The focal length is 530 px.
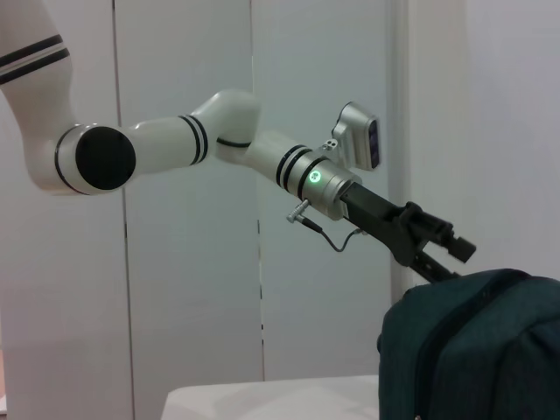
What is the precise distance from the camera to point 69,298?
1375 millimetres

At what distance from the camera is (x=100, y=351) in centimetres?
139.6

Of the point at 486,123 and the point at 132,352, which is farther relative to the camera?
the point at 132,352

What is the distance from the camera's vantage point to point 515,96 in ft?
2.698

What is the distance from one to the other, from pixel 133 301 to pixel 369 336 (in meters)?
0.633

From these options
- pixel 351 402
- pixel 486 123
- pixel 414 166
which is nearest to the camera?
pixel 351 402

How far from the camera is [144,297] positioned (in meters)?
1.400

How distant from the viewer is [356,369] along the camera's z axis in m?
1.445

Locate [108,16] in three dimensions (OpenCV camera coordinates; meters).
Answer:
(-0.444, -0.492, 1.342)

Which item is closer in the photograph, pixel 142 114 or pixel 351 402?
pixel 351 402

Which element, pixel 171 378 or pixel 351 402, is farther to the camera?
pixel 171 378

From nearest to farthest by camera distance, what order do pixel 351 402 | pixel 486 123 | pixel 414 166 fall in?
pixel 351 402
pixel 486 123
pixel 414 166

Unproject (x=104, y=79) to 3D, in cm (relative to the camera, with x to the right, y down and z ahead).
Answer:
(-46.0, -33.7, 135.5)

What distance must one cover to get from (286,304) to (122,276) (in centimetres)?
43.9

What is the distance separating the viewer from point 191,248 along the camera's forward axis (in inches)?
55.38

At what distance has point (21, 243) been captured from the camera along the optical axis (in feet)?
4.432

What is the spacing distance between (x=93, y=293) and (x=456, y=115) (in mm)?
982

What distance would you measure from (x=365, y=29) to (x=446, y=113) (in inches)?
14.90

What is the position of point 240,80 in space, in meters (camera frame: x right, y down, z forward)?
(-0.118, -0.338, 1.366)

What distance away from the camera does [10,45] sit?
50.0 centimetres

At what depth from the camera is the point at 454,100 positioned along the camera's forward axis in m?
1.028

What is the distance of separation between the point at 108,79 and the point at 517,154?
999mm

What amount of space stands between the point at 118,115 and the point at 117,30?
0.695 feet
